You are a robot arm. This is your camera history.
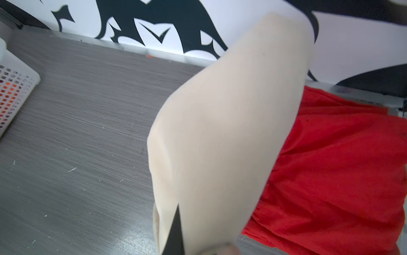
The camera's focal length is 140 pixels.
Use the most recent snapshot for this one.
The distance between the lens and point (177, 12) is 29.5cm.
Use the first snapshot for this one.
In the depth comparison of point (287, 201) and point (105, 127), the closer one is point (287, 201).
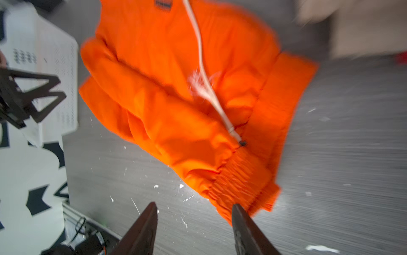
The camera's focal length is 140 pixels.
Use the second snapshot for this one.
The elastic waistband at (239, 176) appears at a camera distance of 16.8cm.
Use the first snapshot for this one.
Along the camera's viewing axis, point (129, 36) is 40.5cm out.
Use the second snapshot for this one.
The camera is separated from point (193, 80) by 26.3cm.
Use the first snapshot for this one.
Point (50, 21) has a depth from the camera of 45.2cm.
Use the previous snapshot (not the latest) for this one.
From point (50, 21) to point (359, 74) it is 83.8cm.
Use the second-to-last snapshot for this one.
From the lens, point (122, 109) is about 38.0cm away.
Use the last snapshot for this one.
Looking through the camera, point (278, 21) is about 19.9cm away.
